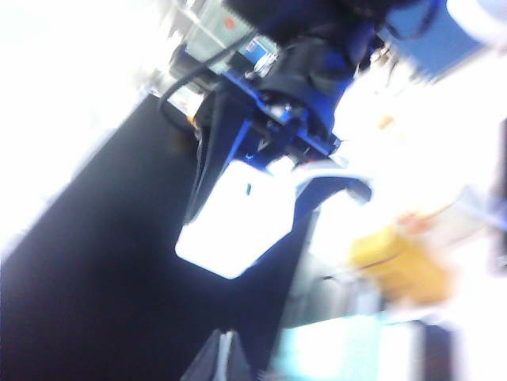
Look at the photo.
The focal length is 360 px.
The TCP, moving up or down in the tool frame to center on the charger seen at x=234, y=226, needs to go 37 mm down.
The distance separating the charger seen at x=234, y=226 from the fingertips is 110 mm.
